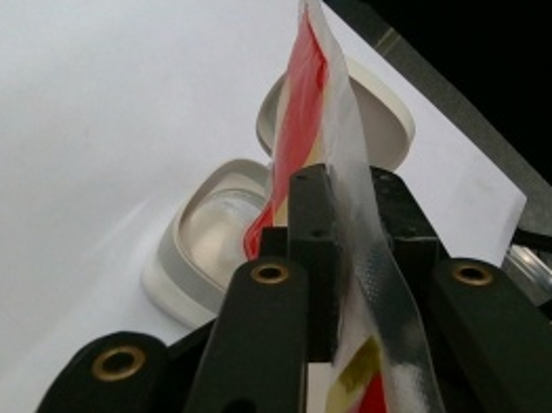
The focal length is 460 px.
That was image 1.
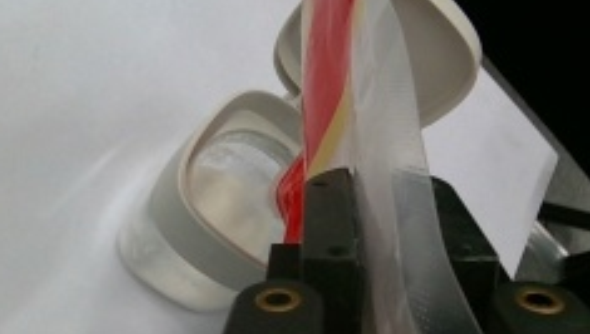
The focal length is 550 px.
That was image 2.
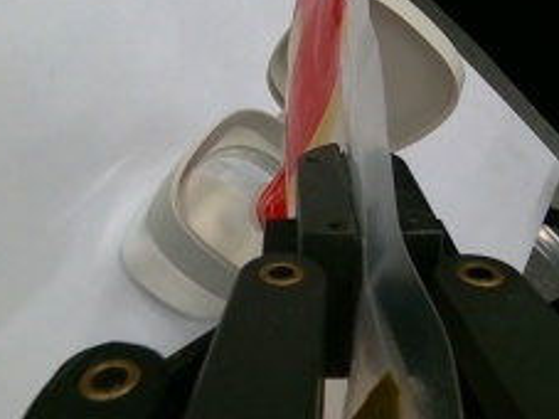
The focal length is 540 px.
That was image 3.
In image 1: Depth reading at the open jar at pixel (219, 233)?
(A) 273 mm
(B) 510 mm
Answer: A
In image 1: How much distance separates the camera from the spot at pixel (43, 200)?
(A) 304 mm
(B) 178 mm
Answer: A
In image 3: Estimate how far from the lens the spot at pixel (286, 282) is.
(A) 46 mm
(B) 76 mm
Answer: B
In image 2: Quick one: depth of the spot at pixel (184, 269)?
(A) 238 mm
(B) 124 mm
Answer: A
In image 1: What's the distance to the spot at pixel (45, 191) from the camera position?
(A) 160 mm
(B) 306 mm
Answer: B
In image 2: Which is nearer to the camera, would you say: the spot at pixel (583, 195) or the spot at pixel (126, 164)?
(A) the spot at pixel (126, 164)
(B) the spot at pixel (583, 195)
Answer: A
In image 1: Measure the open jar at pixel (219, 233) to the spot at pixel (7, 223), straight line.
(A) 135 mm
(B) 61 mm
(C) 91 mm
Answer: A
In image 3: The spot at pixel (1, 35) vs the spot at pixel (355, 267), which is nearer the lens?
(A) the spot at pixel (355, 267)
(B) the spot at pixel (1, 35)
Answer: A
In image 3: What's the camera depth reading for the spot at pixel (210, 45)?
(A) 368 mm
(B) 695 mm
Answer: A
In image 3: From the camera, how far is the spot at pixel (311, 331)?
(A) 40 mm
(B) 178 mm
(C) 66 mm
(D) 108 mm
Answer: C
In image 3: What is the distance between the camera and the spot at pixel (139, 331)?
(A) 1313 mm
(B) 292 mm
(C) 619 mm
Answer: B
